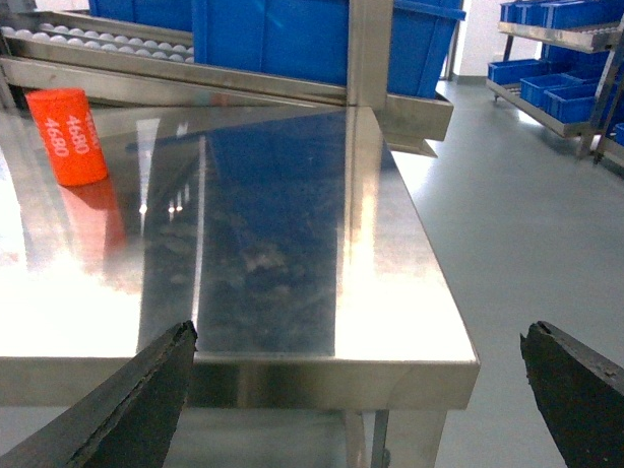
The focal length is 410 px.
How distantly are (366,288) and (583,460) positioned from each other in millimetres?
174

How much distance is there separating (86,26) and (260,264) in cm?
113.3

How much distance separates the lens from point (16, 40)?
2.311 ft

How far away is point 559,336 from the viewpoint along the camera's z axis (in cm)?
8.7

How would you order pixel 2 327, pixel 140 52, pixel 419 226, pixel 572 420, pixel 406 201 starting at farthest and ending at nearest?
pixel 140 52 > pixel 406 201 > pixel 419 226 > pixel 2 327 > pixel 572 420

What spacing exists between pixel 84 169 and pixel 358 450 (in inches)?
33.96

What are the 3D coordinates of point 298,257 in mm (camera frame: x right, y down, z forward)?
(-10, 17, 288)

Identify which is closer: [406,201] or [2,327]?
[2,327]

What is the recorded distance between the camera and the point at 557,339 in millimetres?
86

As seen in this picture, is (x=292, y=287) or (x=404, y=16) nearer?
(x=292, y=287)

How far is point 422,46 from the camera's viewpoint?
2.351ft

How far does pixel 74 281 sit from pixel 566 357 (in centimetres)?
27.3

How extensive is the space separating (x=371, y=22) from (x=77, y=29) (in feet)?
2.737

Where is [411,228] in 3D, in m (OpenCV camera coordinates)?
(0.078, -0.004, 0.320)

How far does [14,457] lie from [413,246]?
265mm

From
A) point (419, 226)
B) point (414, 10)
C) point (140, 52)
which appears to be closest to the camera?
point (419, 226)

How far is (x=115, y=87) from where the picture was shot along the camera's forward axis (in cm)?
70.1

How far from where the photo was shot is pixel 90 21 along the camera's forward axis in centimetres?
109.5

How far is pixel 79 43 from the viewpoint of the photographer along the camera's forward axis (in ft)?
2.928

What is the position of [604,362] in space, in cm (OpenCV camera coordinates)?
(5.8, 2.6, 7.9)

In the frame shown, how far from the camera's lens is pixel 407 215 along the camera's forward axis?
34.1 cm

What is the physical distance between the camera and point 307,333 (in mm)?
220

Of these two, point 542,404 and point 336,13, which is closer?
point 542,404
